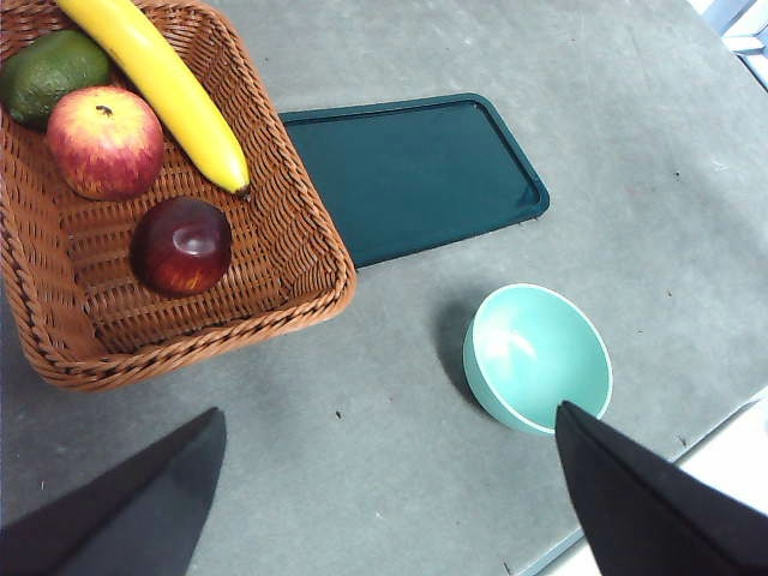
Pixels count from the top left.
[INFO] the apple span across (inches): 2.7
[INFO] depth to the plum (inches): 13.1
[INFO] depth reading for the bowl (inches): 18.4
